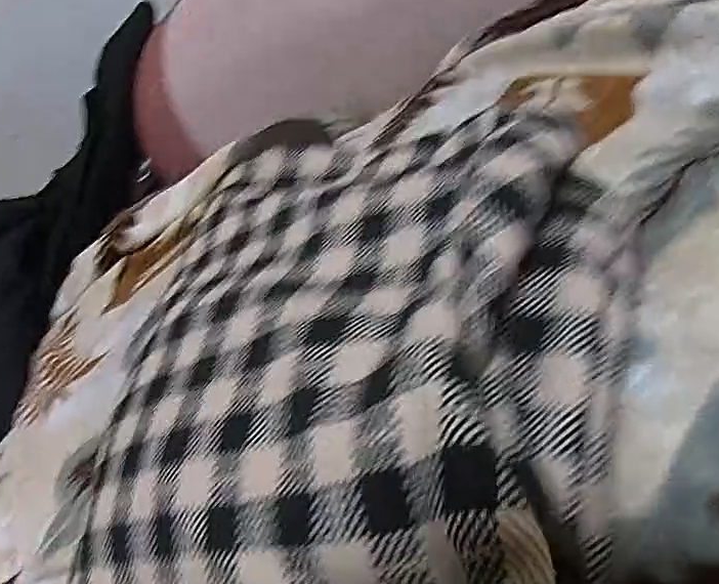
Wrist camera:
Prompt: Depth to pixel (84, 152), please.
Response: About 703mm

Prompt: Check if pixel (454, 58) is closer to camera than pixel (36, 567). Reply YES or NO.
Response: NO

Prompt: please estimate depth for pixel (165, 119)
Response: About 648mm

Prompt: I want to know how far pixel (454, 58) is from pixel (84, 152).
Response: About 450mm

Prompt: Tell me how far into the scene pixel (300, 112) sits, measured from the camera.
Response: About 588mm

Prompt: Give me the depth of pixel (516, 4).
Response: About 471mm

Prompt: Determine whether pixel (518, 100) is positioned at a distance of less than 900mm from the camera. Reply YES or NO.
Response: YES

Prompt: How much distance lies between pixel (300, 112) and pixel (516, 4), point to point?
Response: About 219mm

